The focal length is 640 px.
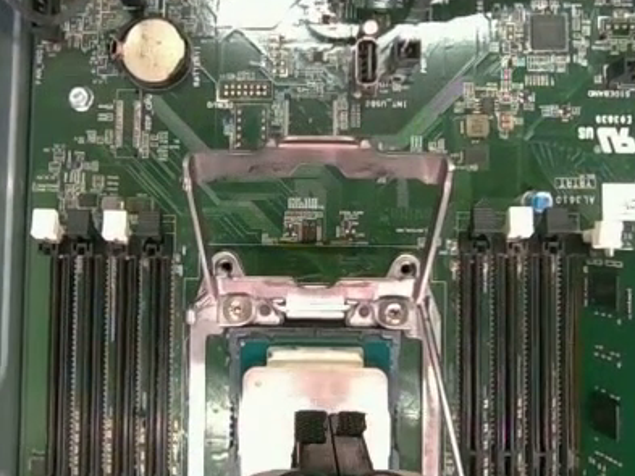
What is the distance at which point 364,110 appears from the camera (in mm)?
197

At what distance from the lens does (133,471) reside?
196 millimetres

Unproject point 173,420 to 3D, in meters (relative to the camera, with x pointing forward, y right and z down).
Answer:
(0.196, -0.044, 0.055)

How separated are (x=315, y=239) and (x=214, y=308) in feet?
0.12

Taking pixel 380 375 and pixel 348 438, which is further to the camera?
pixel 380 375

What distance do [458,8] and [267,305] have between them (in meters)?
0.11

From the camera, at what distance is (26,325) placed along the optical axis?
0.19 m

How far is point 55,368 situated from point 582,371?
0.16 meters

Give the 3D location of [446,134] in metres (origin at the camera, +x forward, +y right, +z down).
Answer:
(0.198, 0.040, -0.032)

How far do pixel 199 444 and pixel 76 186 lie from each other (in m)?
0.09

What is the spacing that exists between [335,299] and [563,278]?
6.8 cm

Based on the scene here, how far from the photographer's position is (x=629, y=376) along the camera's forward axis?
0.17m

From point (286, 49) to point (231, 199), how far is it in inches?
1.97

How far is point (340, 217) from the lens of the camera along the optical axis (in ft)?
0.65

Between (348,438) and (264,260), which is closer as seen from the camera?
(348,438)

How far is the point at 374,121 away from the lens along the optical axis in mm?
197

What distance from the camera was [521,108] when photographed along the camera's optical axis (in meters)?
0.20

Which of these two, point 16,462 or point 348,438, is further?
point 16,462

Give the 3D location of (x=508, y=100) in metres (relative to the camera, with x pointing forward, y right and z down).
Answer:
(0.198, 0.059, -0.043)

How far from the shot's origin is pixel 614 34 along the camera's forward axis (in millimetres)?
198

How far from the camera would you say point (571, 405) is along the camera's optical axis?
19.4 centimetres
